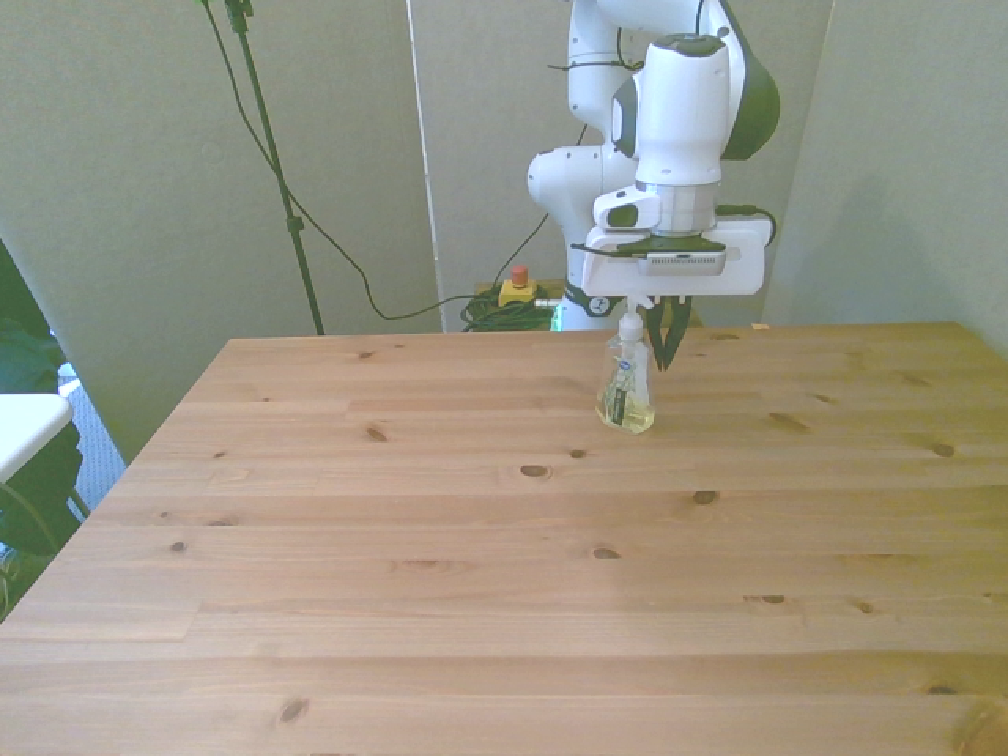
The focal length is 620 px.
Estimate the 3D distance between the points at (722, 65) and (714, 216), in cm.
13.9
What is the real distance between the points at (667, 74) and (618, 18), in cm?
27.0
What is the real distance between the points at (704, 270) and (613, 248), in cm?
10.2
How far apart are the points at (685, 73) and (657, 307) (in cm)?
24.2
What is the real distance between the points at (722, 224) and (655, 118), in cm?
13.9
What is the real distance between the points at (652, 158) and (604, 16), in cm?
30.4
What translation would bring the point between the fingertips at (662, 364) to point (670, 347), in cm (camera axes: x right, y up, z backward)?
0.3, 2.0, 2.3
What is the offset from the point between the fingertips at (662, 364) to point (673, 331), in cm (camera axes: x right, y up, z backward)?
0.4, 3.7, 3.3
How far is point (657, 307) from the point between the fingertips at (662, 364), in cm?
7.9
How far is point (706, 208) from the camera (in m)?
0.625
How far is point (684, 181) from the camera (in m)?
0.608
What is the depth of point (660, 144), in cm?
60.2
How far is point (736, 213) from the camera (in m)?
0.655
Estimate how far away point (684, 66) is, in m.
0.566
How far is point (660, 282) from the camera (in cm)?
68.4
